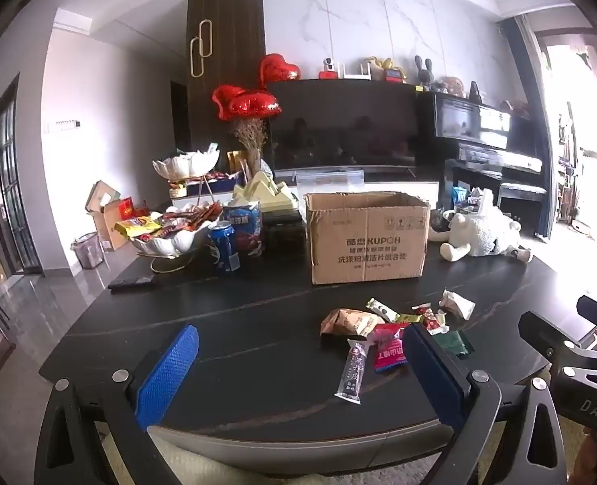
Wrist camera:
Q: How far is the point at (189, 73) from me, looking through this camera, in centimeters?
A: 149.6 cm.
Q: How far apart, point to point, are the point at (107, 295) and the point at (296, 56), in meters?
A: 1.981 m.
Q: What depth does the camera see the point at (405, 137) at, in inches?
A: 67.8 in.
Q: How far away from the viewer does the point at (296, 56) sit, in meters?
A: 1.547 m.
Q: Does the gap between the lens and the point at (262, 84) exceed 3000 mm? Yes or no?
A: No.
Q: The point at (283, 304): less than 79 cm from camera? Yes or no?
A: Yes.
